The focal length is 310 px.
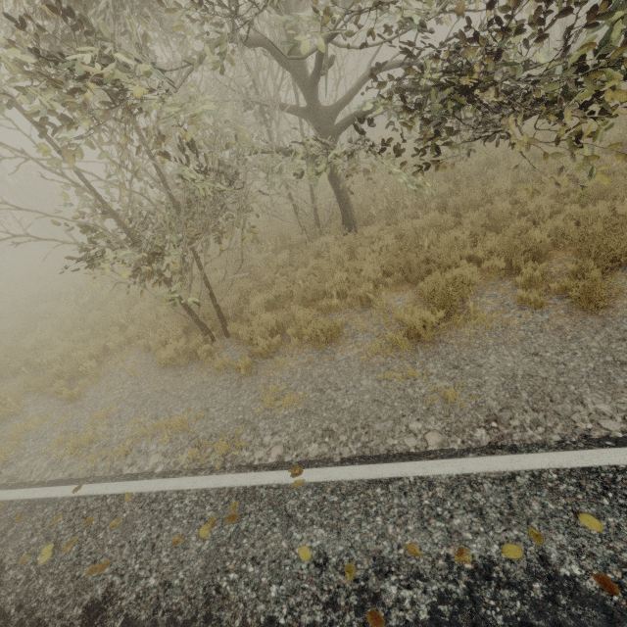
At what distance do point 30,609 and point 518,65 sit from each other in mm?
7997

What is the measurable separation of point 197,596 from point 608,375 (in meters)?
5.01

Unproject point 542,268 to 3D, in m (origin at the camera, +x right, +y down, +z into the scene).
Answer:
(3.78, -0.74, 5.18)

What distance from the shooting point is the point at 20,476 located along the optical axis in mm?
5309

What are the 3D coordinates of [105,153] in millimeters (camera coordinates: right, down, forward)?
(-2713, -2088, 4086)

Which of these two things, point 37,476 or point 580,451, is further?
point 37,476

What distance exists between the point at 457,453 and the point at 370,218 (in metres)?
8.09

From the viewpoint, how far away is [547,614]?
7.29ft

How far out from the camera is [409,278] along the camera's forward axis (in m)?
6.57

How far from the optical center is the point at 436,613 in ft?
7.84

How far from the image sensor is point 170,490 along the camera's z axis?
159 inches

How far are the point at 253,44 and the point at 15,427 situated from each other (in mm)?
8881

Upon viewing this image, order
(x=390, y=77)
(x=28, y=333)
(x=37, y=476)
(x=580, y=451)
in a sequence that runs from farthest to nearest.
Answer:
(x=28, y=333)
(x=37, y=476)
(x=390, y=77)
(x=580, y=451)

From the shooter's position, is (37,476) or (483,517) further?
(37,476)

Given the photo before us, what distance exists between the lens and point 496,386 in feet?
13.1

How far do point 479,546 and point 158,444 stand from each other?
14.8 feet

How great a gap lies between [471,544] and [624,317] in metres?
3.77

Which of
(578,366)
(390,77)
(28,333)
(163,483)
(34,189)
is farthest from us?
(34,189)

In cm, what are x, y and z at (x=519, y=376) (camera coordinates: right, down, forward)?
(264, 81, 401)

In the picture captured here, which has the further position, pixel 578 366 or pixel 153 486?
pixel 153 486

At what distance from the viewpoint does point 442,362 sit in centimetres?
456

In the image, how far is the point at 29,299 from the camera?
1342 cm

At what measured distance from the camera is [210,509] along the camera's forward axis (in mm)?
3654
